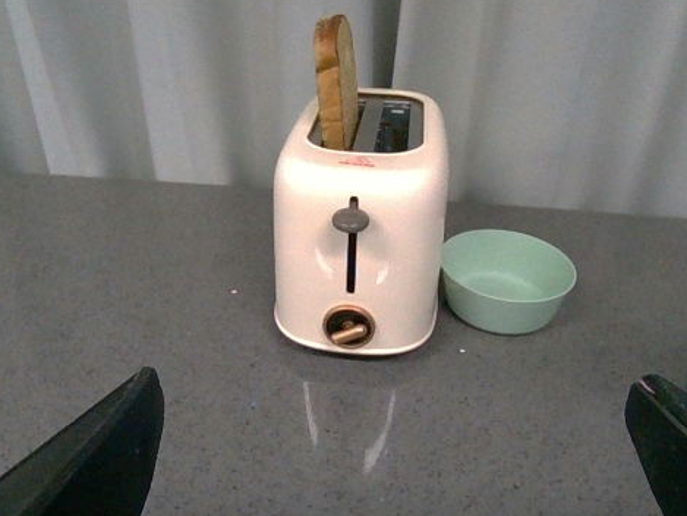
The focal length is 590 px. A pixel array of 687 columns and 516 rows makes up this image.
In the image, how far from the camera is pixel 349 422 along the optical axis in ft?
1.36

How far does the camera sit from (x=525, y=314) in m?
0.48

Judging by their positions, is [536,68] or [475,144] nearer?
[536,68]

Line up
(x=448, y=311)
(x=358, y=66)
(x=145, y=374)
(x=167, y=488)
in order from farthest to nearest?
(x=358, y=66), (x=448, y=311), (x=167, y=488), (x=145, y=374)

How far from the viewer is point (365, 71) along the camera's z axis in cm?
64.8

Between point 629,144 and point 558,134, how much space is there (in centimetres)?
8.8

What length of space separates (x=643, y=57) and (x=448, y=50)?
0.21m

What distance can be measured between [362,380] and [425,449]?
79mm

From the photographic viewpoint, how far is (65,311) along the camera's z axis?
522 millimetres

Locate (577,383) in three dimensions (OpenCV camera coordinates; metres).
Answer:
(0.184, 0.098, 0.457)

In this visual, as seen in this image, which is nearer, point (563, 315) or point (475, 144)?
point (563, 315)

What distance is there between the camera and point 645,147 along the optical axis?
0.69m

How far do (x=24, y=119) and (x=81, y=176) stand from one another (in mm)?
98

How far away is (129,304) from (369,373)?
23.4cm

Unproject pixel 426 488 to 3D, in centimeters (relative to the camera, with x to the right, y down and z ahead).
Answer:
(5.3, 14.6, 36.7)

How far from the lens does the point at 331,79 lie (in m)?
0.43

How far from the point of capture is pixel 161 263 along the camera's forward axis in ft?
1.96

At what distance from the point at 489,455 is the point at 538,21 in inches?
17.96

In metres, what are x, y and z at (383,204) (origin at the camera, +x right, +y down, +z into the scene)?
(0.026, -0.035, 0.391)

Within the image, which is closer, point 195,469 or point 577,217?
point 195,469

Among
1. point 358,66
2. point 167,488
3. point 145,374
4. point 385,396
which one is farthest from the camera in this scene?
point 358,66

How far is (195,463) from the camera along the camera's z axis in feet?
1.24

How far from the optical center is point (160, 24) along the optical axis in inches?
25.42
